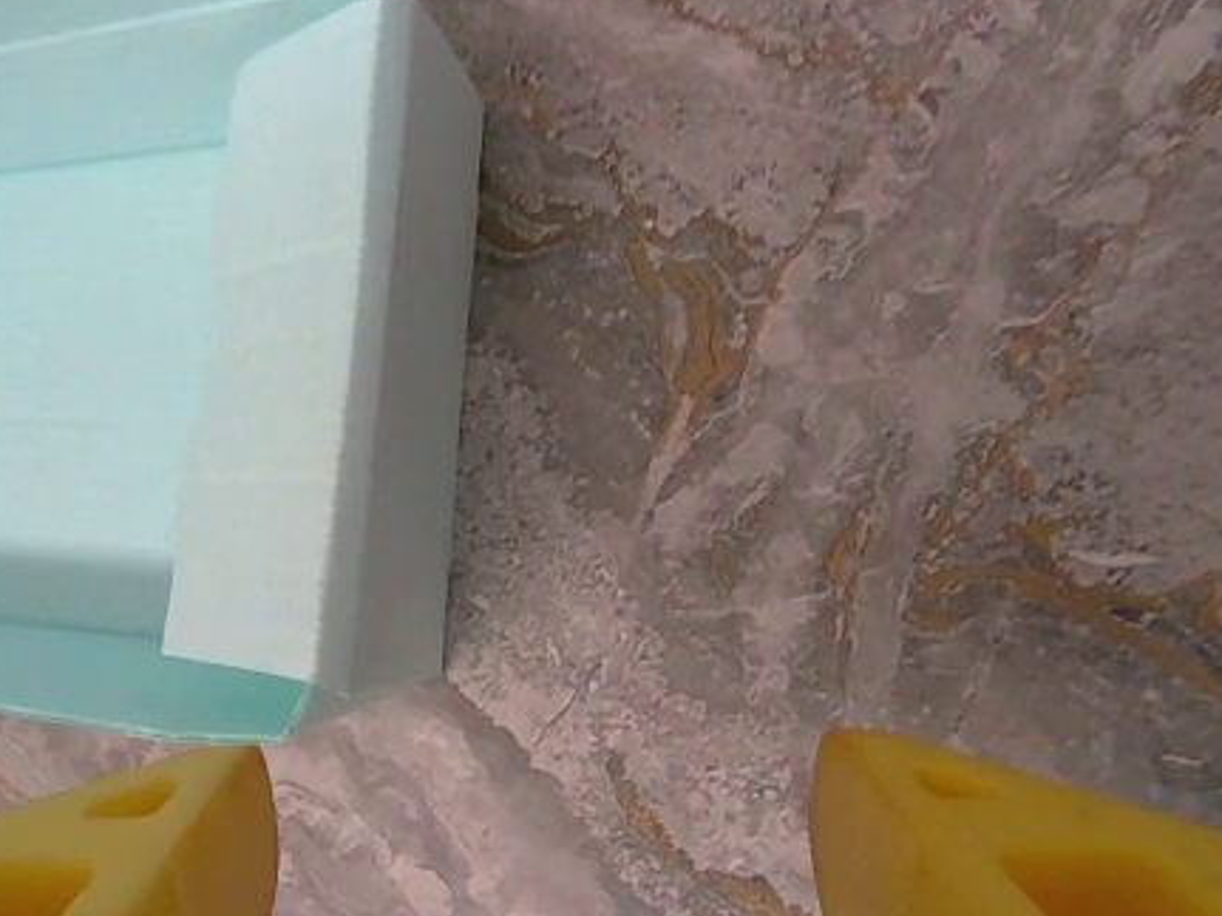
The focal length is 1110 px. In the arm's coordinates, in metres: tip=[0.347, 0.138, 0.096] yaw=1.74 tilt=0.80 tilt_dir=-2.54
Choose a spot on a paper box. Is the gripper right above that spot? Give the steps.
Paper box: at (63, 412)
Going straight down, the gripper lands at: (753, 740)
Gap right in the picture ≈ -0.137 m
Gap up in the picture ≈ 0.063 m
Picture right, in the arm's axes = (cos(yaw), sin(yaw)) = (cos(1.74), sin(1.74)) = (-0.168, 0.986)
Picture up, in the arm's axes = (-sin(yaw), cos(yaw)) = (-0.986, -0.168)
Move = gap right × picture right + gap up × picture up = -0.137 × (-0.168, 0.986) + 0.063 × (-0.986, -0.168) = (-0.039, -0.146) m
New position = tip + move = (0.347, 0.138) + (-0.039, -0.146) = (0.308, -0.008) m
Length of the move = √((-0.039)² + (-0.146)²) = 0.151 m
Lined up (within 0.02 m)? 0.151 ≥ 0.02, so no
